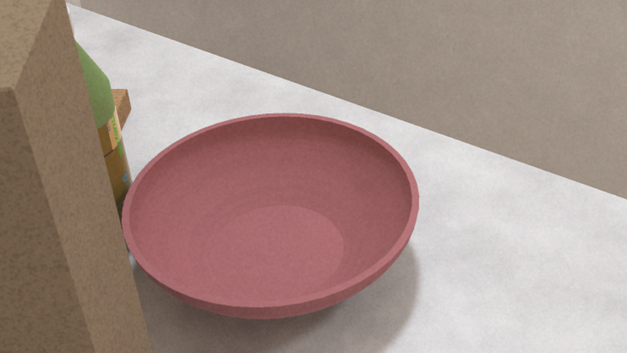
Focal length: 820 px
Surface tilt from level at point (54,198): 90°
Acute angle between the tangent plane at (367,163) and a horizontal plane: 54°
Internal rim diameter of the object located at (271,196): 16.8 centimeters
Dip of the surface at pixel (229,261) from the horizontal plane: 0°
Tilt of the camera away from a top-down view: 51°
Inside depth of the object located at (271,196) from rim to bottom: 4.4 centimeters
